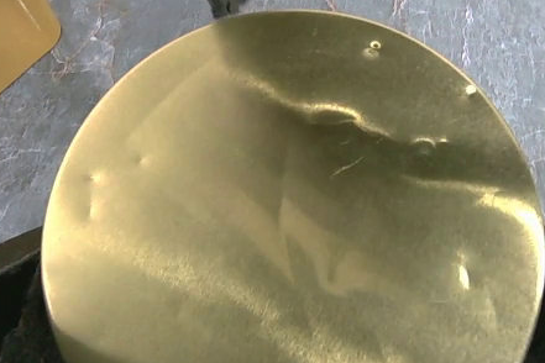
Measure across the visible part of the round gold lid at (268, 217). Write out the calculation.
True size ≈ 8.0 cm
Edge pixels: (46, 217), (541, 217)
Size in pixels = 541 − 46 = 495 px
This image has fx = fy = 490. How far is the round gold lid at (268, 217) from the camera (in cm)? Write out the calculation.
Depth = focal length × true size ÷ size in pixels = 490 × 8.0 ÷ 495 = 7.9 cm
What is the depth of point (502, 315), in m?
0.07
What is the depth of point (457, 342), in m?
0.07
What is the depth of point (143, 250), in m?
0.07
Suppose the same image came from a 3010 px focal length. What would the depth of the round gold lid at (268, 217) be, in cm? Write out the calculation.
Depth = focal length × true size ÷ size in pixels = 3010 × 8.0 ÷ 495 = 48.6 cm
